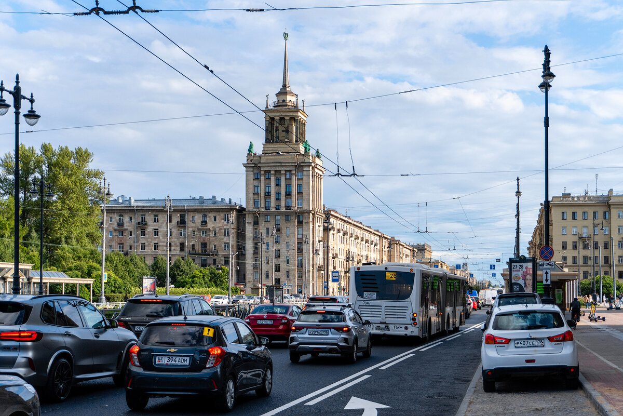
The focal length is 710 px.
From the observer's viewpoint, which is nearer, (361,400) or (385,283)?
(361,400)

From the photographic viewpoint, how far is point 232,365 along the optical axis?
34.7 feet

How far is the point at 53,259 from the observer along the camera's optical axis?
7919cm

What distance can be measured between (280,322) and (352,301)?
3.03 meters

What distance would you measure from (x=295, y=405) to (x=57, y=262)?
72241 mm

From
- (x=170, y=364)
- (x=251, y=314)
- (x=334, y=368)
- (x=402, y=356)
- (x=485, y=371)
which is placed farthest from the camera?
(x=251, y=314)

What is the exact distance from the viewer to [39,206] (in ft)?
257

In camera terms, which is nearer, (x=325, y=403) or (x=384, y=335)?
(x=325, y=403)

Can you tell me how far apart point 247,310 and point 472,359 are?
2035 centimetres

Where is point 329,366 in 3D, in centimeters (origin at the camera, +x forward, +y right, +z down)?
(1788, 45, 396)

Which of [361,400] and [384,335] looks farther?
[384,335]

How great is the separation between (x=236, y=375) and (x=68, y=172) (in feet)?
239

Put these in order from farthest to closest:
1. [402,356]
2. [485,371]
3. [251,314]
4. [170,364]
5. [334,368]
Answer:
[251,314] > [402,356] > [334,368] > [485,371] > [170,364]

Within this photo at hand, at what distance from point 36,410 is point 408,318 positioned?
19791mm

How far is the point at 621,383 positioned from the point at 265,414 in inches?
269

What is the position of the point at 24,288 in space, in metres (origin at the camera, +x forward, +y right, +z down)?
(49.44, -19.84, 5.57)

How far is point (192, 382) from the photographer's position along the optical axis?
398 inches

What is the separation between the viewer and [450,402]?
11.9 m

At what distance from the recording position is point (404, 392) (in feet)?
42.6

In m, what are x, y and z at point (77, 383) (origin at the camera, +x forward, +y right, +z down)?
(12.29, -4.02, 3.01)

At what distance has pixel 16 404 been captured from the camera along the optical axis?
601 centimetres

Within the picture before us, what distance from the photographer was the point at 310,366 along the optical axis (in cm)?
1764

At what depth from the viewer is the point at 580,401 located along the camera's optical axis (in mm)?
11391
